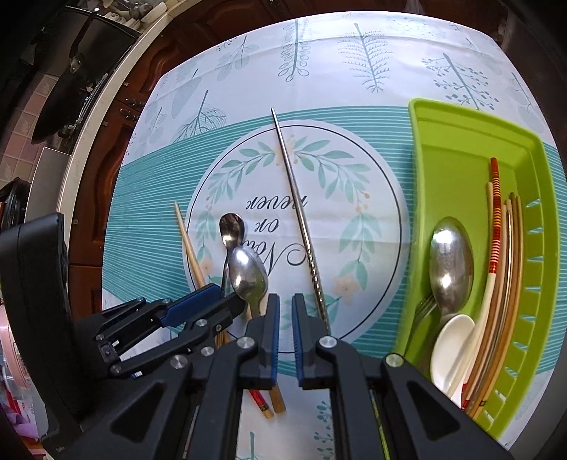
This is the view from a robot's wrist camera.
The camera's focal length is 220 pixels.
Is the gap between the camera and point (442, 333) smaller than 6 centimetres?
no
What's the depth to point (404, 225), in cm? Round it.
about 13 centimetres
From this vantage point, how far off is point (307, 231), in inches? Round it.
about 6 inches
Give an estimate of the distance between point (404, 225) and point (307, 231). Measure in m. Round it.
about 0.07 metres
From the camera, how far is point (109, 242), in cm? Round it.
about 29 centimetres
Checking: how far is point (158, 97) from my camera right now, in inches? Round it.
about 12 inches
